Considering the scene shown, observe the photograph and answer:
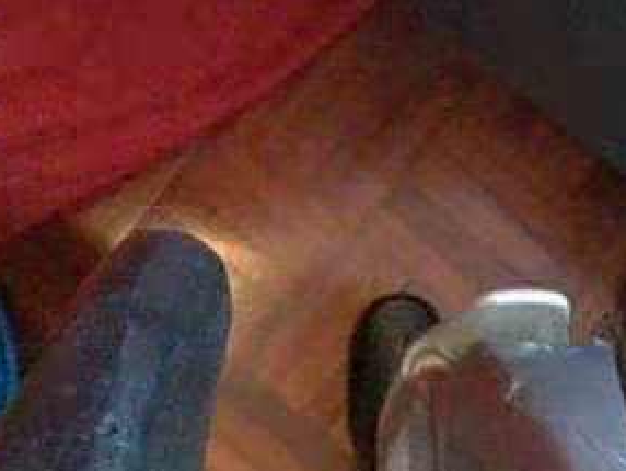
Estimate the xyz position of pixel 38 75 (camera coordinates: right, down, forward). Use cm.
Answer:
(-12.3, -7.1, 40.0)

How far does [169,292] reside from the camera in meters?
0.08

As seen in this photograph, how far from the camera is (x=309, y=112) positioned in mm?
627

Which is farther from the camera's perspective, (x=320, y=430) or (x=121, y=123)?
(x=320, y=430)

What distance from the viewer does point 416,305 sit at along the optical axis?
61.5cm

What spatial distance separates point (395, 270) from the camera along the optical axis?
2.040 feet

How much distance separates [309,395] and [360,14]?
0.26 metres

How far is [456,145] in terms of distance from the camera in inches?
24.53

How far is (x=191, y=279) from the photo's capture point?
0.09 m

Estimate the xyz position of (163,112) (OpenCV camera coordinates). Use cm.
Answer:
(-8.4, -6.8, 49.6)

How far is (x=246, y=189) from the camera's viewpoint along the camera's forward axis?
627 mm

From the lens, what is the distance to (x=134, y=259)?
8.9cm

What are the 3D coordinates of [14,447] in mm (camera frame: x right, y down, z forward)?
(-21, 15, 63)

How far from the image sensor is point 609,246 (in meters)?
0.62

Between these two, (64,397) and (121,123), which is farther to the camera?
(121,123)

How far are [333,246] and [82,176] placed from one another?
0.19 metres

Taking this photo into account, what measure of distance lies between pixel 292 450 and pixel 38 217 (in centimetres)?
23.7

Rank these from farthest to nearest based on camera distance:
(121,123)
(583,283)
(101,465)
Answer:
(583,283) > (121,123) > (101,465)

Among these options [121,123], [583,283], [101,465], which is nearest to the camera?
[101,465]

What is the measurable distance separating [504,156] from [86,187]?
0.29 m

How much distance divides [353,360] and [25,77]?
0.31m

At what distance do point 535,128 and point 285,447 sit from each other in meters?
0.29

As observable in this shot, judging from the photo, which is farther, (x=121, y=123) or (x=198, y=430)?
(x=121, y=123)
